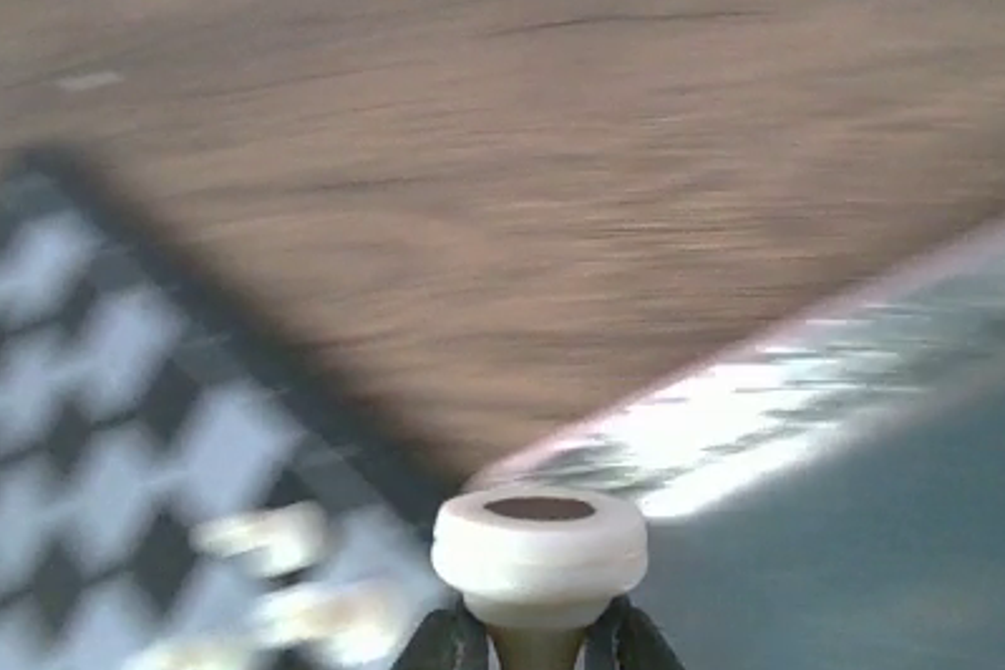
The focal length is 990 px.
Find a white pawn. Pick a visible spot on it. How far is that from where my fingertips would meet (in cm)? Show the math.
Where the fingertips would meet: pixel (535, 664), depth ≈ 9.5 cm
White pawn: pixel (275, 537), depth ≈ 23.8 cm
Forward = object depth − fingertip depth = 23.8 − 9.5 = 14.3 cm
Right of the fingertips ≈ -6.1 cm
Down from the fingertips ≈ 2.1 cm
Total distance = √(forward² + right² + down²) = √(14.3² + (-6.1)² + 2.1²) = 15.7 cm
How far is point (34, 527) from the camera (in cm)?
29.7
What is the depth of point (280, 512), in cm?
24.3
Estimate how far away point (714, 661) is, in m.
0.194
